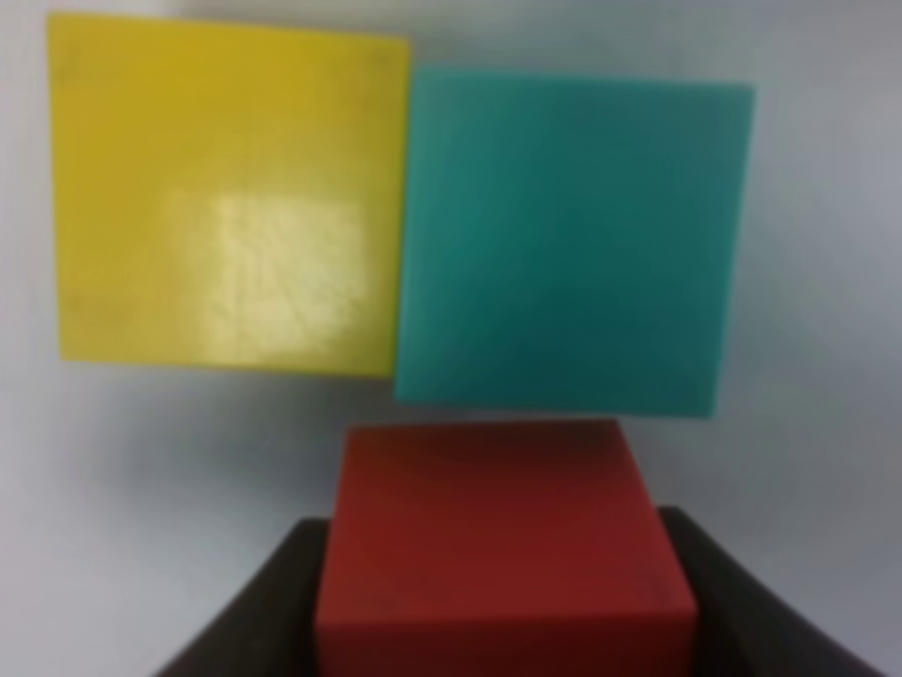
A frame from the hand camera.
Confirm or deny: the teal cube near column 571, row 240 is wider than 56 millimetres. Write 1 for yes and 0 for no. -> 0
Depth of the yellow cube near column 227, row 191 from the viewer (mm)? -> Around 96 millimetres.
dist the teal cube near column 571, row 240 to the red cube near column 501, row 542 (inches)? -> Around 1.4 inches.
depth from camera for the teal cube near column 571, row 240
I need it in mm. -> Around 94 millimetres.
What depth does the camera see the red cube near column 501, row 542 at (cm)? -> Around 10.0 centimetres.
